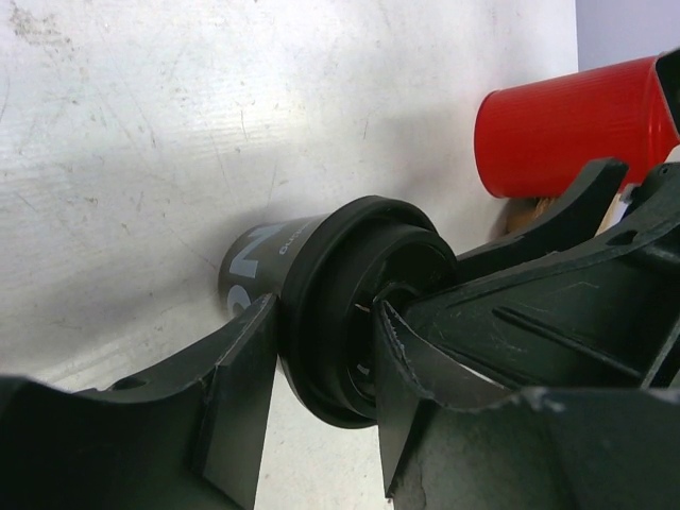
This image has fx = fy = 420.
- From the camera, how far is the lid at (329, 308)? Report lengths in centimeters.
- The lid at (329, 308) sits about 13.5 centimeters away.
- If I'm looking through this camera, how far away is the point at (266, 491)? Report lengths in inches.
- Roughly 9.8 inches.
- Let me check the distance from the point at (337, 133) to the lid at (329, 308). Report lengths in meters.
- The distance is about 0.164 meters.
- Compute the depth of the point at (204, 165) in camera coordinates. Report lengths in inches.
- Its depth is about 8.2 inches.
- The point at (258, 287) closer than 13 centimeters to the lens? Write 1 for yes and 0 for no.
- 0
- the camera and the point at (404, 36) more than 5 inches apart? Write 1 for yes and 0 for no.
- 1
